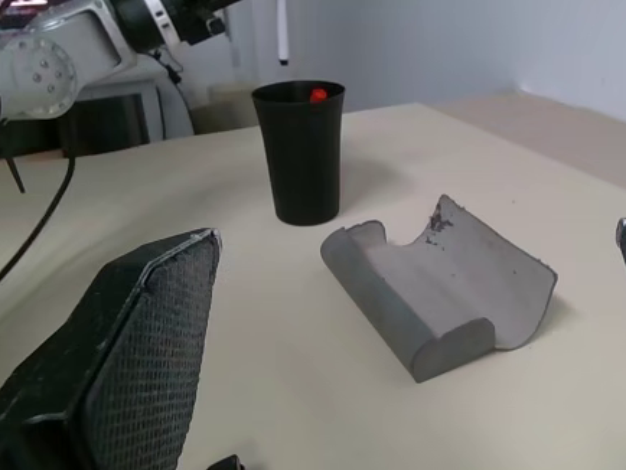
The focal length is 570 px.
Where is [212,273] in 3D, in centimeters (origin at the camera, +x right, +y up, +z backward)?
(-1.7, -0.6, -10.0)

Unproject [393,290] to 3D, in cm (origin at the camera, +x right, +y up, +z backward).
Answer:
(5.1, -3.5, -36.0)

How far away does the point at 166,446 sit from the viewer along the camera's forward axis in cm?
7.8

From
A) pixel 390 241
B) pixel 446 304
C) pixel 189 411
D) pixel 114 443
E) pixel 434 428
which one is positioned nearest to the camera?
pixel 114 443

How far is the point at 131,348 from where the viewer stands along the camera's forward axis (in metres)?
0.07

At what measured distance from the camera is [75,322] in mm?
69

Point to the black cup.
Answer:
(302, 152)

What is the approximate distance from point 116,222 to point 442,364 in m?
0.34

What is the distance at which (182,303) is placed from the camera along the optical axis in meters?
0.08

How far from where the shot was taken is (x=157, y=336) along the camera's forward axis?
0.08 meters

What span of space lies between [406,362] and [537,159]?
0.40 m

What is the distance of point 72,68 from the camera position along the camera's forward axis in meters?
0.44

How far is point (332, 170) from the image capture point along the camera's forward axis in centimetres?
50.3

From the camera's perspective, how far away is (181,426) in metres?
0.08

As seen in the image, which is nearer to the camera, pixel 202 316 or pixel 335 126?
pixel 202 316

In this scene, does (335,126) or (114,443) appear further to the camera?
(335,126)

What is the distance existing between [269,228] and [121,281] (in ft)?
1.44

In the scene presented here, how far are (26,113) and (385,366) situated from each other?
0.31 m
